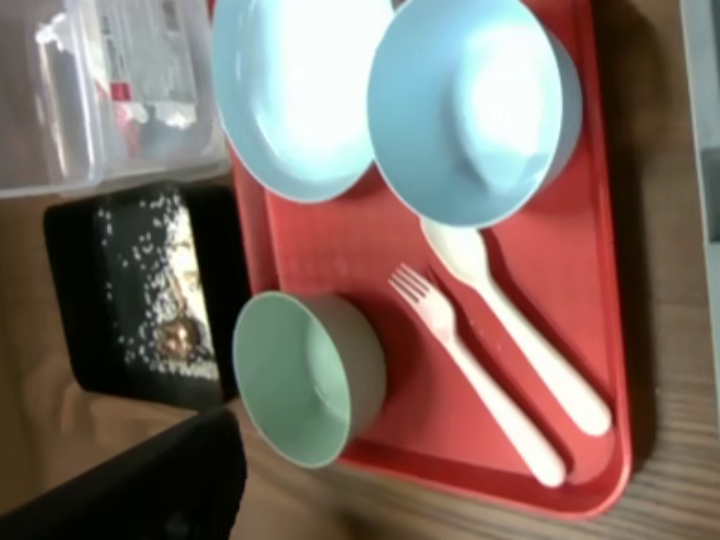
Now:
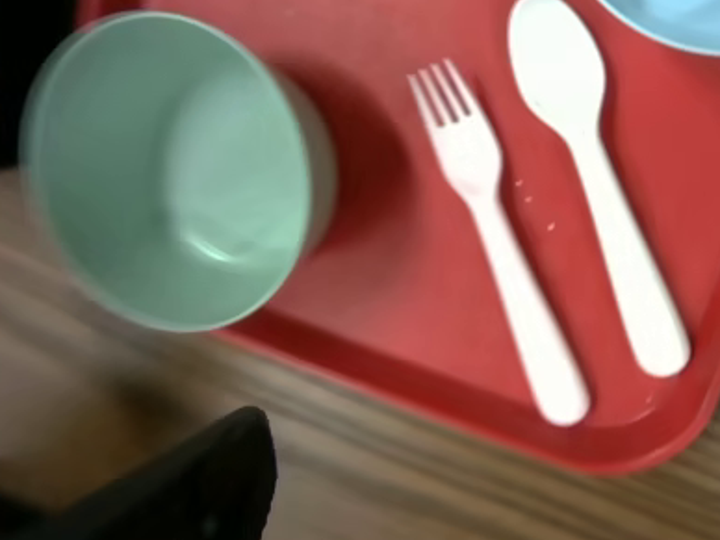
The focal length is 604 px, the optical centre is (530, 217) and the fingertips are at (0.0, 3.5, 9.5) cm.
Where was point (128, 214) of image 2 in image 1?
[292, 404]
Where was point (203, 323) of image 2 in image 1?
[325, 461]
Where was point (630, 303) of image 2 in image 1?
[557, 388]
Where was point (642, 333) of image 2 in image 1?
[574, 406]
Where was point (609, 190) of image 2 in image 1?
[510, 312]
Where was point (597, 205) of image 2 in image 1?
[508, 325]
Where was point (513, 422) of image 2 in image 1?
[525, 491]
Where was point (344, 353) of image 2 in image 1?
[423, 464]
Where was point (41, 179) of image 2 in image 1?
[243, 399]
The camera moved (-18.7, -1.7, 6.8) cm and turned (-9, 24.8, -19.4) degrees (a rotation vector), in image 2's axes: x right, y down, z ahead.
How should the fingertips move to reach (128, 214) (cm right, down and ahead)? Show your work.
Match in image 1: (292, 404)
Lens distortion: small
Without the rotation = (292, 404) rotated by (9, -24.8, 19.4) degrees = (-139, 181)
Disparity in x = -139 - 128 = -267 px
Pixels from centre = -139 - 530 = -669 px
Depth = (focal length * move right - pixels from centre * move ahead) / disparity = (604 * (-18.7) - (-669) * 6.8) / (-267) = (-11294.8 - (-4549.2)) / (-267) = -6745.6 / (-267) = 25.3 cm
Right of the camera ≈ -17.0 cm
Down from the camera ≈ -0.1 cm
From the fingertips = (right, down, depth) - fingertips = (-17.0, -0.1, 25.3) - (0.0, 3.5, 9.5) = (-17.0, -3.6, 15.8) cm
Between the fingers? no
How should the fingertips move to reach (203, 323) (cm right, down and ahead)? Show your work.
Match in image 1: (325, 461)
Lens distortion: small
Without the rotation = (325, 461) rotated by (9, -24.8, 19.4) degrees = (-102, 263)
Disparity in x = -102 - 203 = -305 px
Pixels from centre = -102 - 530 = -632 px
Depth = (focal length * move right - pixels from centre * move ahead) / disparity = (604 * (-18.7) - (-632) * 6.8) / (-305) = (-11294.8 - (-4297.6)) / (-305) = -6997.2 / (-305) = 22.9 cm
Right of the camera ≈ -12.5 cm
Down from the camera ≈ 4.1 cm
From the fingertips = (right, down, depth) - fingertips = (-12.5, 4.1, 22.9) - (0.0, 3.5, 9.5) = (-12.5, 0.6, 13.4) cm
Between the fingers? no
